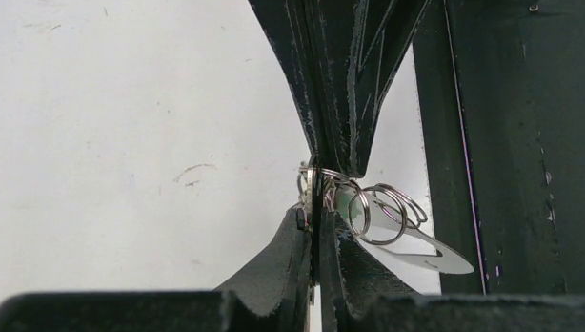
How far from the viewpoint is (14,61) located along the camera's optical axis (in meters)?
0.522

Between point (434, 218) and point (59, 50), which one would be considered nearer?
point (434, 218)

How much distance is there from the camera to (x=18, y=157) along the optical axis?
1.607ft

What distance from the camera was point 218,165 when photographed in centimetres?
42.0

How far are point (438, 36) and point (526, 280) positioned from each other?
0.232 metres

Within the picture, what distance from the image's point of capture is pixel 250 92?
42.7 cm

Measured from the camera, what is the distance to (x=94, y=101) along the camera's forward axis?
478 millimetres

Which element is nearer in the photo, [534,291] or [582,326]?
[582,326]

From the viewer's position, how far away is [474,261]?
339 millimetres

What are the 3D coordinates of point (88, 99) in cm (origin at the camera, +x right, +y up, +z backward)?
(-22.7, 7.4, -48.0)

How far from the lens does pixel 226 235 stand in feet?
1.322

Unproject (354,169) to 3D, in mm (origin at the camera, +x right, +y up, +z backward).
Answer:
(22, -1, -143)

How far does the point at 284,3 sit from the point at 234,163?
312 millimetres

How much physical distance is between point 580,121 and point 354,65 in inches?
12.40

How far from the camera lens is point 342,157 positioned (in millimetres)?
136

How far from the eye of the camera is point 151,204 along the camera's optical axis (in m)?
0.432

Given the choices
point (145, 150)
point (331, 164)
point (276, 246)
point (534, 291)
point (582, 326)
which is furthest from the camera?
point (145, 150)

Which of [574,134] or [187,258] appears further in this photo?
[187,258]

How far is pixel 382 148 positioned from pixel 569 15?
0.206 m

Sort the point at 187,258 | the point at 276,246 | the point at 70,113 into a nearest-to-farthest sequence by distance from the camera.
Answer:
the point at 276,246 < the point at 187,258 < the point at 70,113

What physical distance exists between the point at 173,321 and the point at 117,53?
0.506m

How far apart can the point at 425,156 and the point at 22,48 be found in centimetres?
49.0

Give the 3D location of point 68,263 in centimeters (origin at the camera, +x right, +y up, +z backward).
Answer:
(-23.1, -10.1, -44.4)
